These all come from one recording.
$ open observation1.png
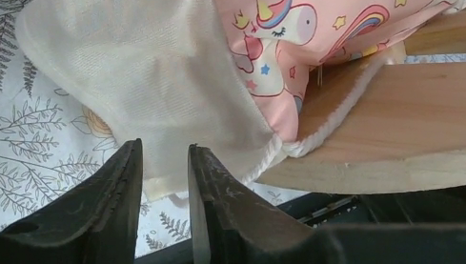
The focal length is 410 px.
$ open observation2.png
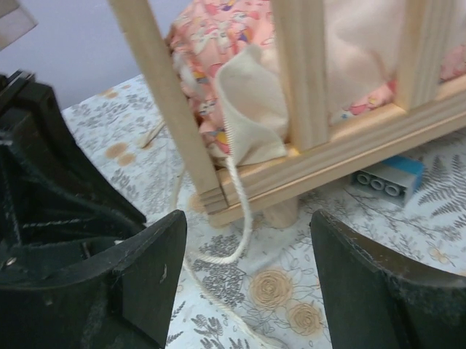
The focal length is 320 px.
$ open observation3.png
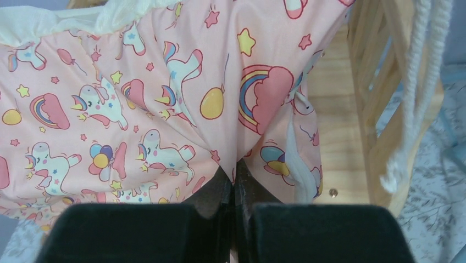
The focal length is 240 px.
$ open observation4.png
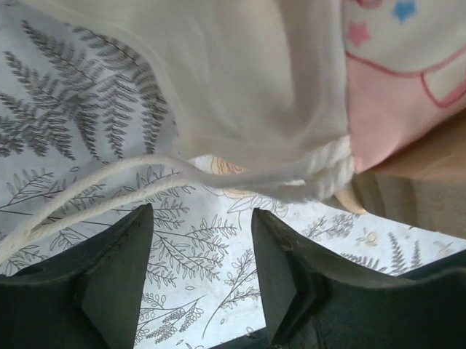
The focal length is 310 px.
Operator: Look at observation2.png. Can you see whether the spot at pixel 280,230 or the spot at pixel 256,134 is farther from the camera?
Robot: The spot at pixel 280,230 is further.
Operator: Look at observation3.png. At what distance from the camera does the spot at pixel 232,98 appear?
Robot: About 0.120 m.
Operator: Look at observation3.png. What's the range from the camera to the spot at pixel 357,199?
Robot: Maybe 0.352 m.
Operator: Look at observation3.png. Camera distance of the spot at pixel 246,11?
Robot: It's about 0.116 m away.
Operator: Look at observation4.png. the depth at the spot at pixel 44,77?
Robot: The depth is 0.154 m.
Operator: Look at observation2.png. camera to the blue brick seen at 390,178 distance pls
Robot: It's 0.306 m away.
